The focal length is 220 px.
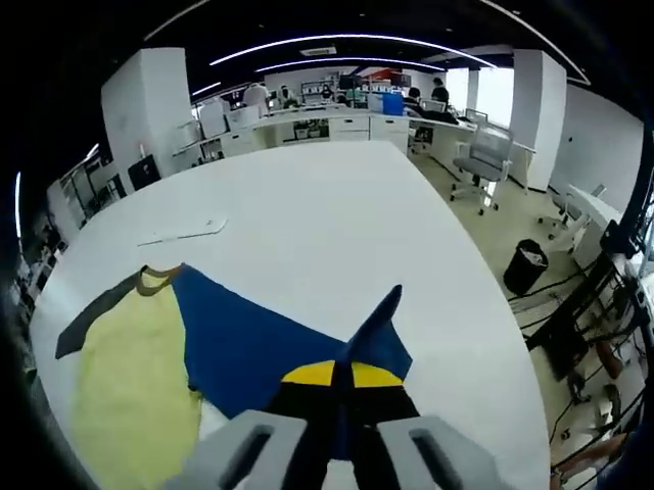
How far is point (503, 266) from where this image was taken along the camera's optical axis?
1297 mm

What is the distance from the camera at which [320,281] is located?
0.279m

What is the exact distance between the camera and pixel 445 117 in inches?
71.16

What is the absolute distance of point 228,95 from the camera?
3.401 metres

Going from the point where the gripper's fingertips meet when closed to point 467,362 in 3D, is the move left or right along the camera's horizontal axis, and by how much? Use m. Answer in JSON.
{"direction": "right", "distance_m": 0.125}

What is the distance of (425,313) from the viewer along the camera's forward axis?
0.761 feet

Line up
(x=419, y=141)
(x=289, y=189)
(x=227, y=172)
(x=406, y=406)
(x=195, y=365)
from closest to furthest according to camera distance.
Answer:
1. (x=406, y=406)
2. (x=195, y=365)
3. (x=289, y=189)
4. (x=227, y=172)
5. (x=419, y=141)

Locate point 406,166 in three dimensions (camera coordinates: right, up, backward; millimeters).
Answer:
(194, 268, -548)

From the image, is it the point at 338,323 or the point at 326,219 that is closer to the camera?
the point at 338,323

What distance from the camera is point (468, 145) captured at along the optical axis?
1815 mm

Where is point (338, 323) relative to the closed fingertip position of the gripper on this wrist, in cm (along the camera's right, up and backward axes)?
(-1.0, -1.4, -10.6)

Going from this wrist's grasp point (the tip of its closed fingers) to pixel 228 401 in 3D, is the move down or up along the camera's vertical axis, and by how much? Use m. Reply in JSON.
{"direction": "down", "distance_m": 0.079}

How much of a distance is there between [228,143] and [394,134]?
172.2 centimetres

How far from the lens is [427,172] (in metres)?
2.494

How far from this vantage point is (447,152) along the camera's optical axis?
2.467 meters

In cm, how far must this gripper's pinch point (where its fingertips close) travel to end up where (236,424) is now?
9.1

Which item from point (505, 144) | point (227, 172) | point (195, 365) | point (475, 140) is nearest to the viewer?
point (195, 365)

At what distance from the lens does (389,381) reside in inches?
3.34

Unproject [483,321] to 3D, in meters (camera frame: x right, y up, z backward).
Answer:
(0.179, -0.074, -0.213)

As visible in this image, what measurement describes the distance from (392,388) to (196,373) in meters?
0.209

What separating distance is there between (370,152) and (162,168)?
102.87 inches

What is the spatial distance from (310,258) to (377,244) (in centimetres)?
10.3

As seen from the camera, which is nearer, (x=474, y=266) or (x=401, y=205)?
(x=474, y=266)

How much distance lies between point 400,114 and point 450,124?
58.1 centimetres

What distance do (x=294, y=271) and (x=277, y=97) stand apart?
221.65 inches

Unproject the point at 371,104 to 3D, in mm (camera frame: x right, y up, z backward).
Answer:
(393, 1828, -2006)

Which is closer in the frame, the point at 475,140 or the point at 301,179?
the point at 301,179
